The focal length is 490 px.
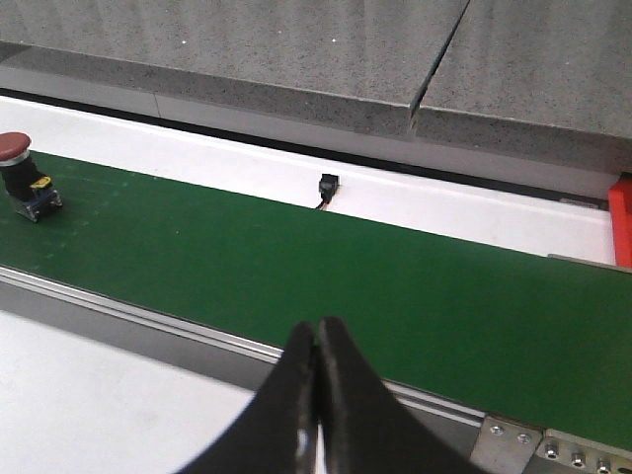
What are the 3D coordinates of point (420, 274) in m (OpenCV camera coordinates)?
(0.084, 0.038, 0.381)

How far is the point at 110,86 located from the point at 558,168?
1.934 ft

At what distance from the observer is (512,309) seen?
353 mm

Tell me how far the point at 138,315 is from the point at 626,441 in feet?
1.081

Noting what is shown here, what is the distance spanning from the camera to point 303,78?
0.584 m

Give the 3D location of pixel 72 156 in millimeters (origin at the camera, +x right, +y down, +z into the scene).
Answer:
(-317, -91, 645)

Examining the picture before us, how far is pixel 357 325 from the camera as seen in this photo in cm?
34.7

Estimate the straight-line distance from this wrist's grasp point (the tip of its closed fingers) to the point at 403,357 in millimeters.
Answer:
224

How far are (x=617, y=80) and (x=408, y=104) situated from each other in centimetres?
24.6

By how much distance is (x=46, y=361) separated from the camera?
1.359ft

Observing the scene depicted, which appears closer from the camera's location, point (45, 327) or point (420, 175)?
point (45, 327)

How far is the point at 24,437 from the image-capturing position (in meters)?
0.365

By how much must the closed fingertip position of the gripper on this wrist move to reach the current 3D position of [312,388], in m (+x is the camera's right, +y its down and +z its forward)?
(-0.003, -0.003, -0.031)

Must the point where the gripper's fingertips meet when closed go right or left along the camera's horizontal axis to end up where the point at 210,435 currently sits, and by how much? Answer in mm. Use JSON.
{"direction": "left", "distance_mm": 79}

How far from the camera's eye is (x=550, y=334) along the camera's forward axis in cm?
33.6

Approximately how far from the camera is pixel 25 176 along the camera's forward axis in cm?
41.3

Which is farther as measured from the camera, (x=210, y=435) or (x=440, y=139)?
(x=440, y=139)

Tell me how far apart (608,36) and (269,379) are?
752 millimetres

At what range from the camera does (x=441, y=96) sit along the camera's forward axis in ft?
1.772

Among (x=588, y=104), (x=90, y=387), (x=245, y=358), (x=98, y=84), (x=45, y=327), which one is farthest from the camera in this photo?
(x=98, y=84)

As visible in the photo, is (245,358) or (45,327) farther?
(45,327)

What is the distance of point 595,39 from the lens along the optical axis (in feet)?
2.123

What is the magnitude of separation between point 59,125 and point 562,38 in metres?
0.707

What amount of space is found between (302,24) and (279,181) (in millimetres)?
275

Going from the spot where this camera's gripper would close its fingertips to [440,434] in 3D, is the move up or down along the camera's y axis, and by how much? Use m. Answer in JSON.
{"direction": "down", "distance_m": 0.104}

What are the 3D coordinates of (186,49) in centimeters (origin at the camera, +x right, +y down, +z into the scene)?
(-17.0, -23.5, 65.6)

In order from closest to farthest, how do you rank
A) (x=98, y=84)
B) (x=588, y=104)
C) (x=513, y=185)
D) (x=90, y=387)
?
(x=90, y=387)
(x=588, y=104)
(x=513, y=185)
(x=98, y=84)
